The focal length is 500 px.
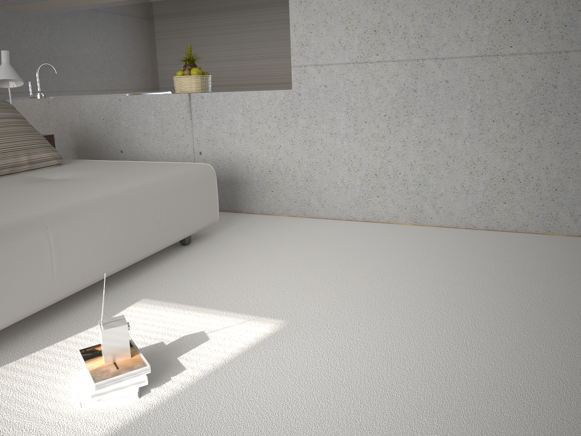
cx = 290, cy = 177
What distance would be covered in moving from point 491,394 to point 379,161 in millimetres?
2211

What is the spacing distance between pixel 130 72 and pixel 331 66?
5.74 metres

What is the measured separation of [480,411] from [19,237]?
1.89 metres

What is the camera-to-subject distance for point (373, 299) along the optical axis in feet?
8.02

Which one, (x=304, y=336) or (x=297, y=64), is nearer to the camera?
(x=304, y=336)

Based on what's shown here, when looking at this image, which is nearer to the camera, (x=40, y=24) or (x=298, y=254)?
(x=298, y=254)

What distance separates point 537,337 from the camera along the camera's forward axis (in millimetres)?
2027

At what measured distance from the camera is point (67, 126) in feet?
15.9

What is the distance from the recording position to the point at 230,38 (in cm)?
851

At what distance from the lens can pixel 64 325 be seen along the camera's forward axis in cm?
229

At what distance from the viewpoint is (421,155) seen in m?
3.59

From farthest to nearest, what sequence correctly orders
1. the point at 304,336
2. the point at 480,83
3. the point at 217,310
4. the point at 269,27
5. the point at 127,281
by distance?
the point at 269,27 > the point at 480,83 > the point at 127,281 > the point at 217,310 > the point at 304,336

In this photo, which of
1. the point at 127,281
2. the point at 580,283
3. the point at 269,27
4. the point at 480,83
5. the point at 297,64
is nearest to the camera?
the point at 580,283

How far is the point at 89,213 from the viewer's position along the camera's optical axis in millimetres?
2469

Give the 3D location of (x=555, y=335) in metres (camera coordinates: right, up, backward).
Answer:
(1.08, -0.64, -2.04)

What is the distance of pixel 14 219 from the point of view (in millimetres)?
2161

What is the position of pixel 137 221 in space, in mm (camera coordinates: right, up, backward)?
(-854, -241, -2790)

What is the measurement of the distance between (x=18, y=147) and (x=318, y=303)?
7.83 ft

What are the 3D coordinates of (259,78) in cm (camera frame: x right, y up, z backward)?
(-52, 168, -844)

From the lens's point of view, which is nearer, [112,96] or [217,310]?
[217,310]

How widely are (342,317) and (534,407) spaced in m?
0.87

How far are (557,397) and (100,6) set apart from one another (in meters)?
5.40

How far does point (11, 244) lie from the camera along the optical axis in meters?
2.08
